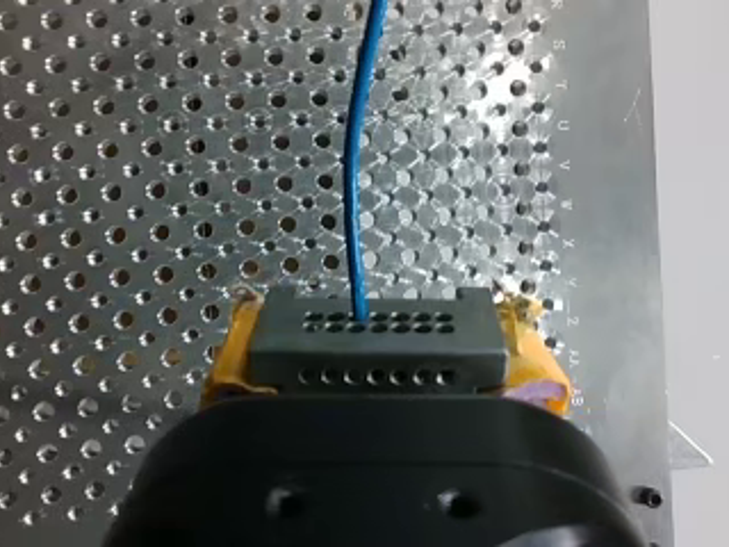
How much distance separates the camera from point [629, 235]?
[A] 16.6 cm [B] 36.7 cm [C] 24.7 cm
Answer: B
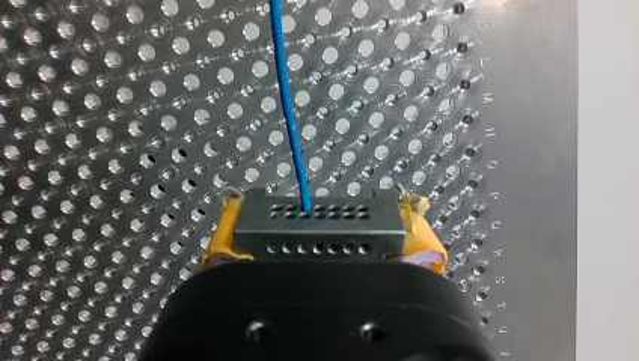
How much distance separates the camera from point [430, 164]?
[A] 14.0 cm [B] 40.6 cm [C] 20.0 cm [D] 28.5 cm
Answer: D
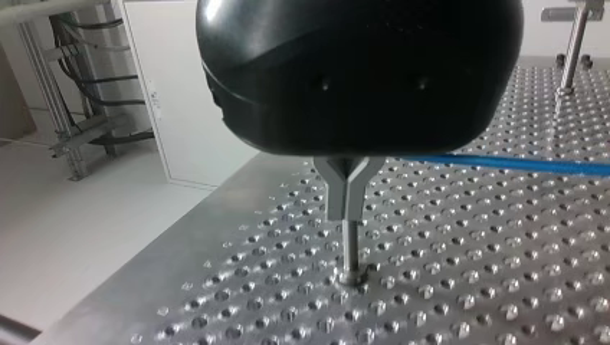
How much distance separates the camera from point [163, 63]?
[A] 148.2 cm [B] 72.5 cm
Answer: A
